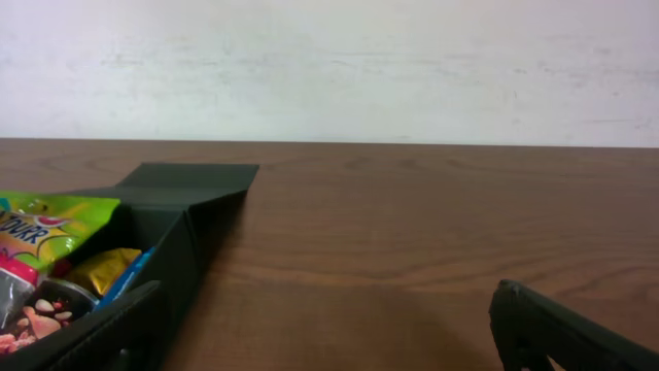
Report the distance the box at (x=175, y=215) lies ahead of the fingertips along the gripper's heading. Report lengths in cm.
18
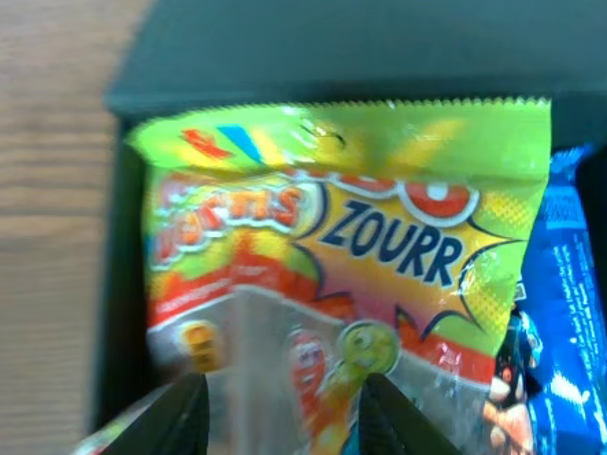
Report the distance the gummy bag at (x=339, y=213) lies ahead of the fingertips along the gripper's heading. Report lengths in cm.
5
